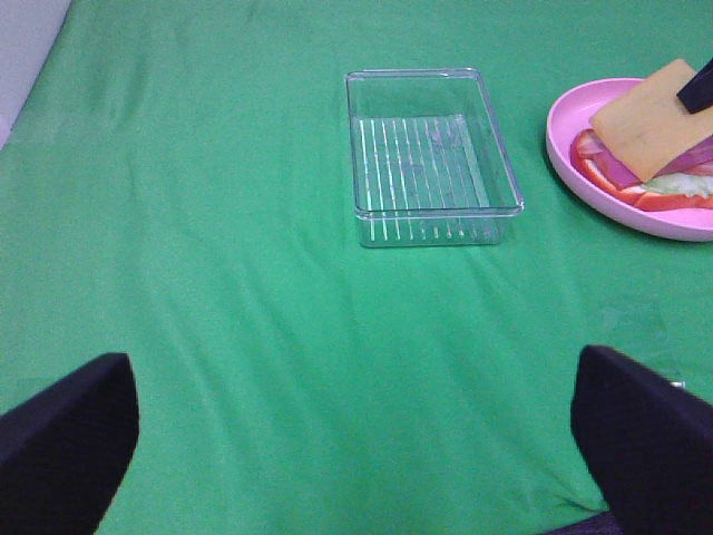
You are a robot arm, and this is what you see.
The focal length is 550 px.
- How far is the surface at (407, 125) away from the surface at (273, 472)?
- about 36.0 centimetres
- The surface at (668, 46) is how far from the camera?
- about 67.6 centimetres
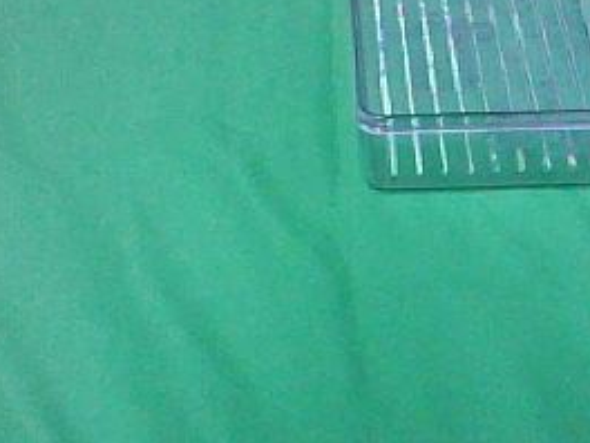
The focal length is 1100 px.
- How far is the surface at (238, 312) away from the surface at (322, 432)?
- about 6.0 centimetres
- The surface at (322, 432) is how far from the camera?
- about 39.3 centimetres
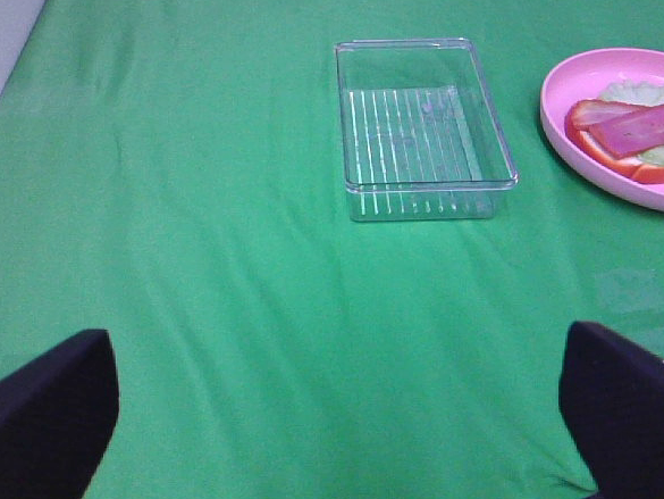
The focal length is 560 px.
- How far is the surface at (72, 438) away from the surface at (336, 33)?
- about 58.9 centimetres
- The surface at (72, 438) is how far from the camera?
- about 10.4 centimetres
